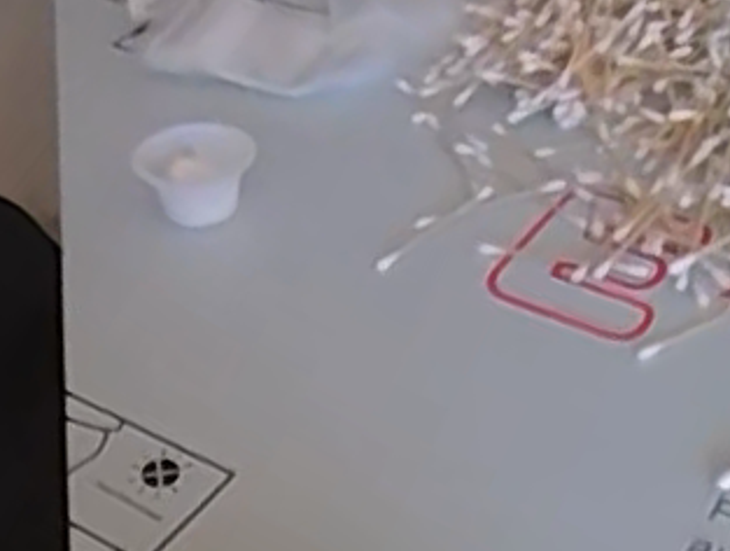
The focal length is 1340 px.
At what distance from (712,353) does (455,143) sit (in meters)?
0.177

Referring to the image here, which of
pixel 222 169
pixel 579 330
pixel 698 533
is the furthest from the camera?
pixel 222 169

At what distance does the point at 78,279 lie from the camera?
576 mm

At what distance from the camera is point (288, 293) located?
0.572 meters

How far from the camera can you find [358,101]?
2.193 ft

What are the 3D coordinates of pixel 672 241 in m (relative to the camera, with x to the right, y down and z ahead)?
(0.130, -0.014, 0.576)

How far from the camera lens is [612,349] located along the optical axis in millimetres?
524

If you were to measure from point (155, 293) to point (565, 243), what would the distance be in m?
0.177

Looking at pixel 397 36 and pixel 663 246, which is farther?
pixel 397 36

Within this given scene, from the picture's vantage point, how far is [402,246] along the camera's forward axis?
0.579m

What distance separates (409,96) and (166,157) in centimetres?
13.9

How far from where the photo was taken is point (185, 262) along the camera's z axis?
593mm

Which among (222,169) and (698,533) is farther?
(222,169)

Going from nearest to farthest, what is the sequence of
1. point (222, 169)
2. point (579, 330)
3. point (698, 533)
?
point (698, 533) → point (579, 330) → point (222, 169)

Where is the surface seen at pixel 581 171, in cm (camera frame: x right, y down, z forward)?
(9.8, -4.7, 61.6)

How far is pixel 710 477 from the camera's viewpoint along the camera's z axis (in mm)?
468

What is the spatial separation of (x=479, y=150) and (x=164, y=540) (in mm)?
261

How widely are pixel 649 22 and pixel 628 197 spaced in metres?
0.115

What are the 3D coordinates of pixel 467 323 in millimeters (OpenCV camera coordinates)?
(41, 19, 545)

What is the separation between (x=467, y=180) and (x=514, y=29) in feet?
0.331

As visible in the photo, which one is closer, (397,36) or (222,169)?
(222,169)

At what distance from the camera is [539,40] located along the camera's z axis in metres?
0.661
